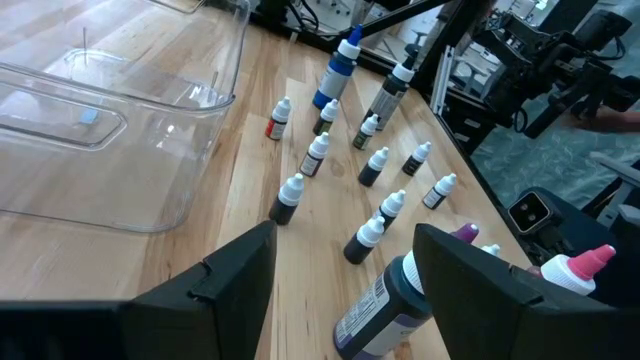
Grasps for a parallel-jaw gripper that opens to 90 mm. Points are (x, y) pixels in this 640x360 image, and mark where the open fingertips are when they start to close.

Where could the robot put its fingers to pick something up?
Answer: [[367, 157], [376, 188]]

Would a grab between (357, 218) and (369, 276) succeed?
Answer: Yes

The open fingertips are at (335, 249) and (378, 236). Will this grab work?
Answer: Yes

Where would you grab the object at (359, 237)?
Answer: [[342, 231], [379, 260]]

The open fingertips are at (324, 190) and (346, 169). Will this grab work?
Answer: No

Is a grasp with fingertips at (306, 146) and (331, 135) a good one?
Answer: No

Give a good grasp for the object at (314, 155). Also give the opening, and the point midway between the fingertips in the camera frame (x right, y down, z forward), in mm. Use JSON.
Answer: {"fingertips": [[296, 153], [329, 169]], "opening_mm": 38, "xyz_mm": [-10, -22, 331]}

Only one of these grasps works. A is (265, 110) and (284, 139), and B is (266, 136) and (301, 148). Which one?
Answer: A

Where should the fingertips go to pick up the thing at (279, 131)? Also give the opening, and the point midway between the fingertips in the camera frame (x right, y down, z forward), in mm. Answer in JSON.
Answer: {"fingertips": [[260, 118], [293, 131]], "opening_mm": 38, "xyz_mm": [-50, -63, 352]}

